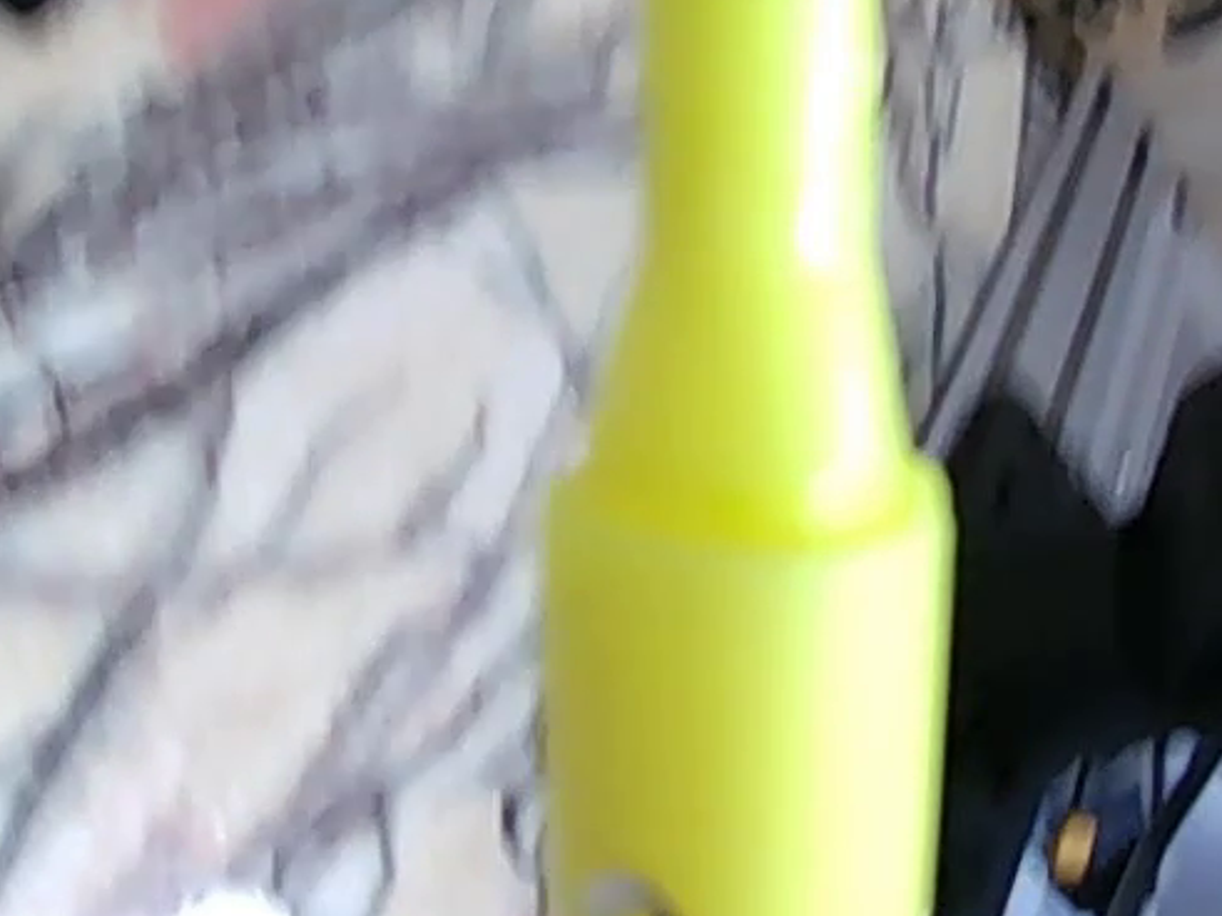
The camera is 24.9cm above the table.
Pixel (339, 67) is 0.0cm above the table.
